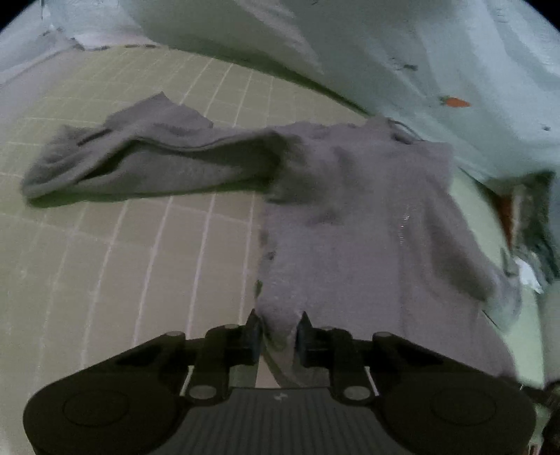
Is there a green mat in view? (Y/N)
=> Y
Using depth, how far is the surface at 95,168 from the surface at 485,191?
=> About 100.6cm
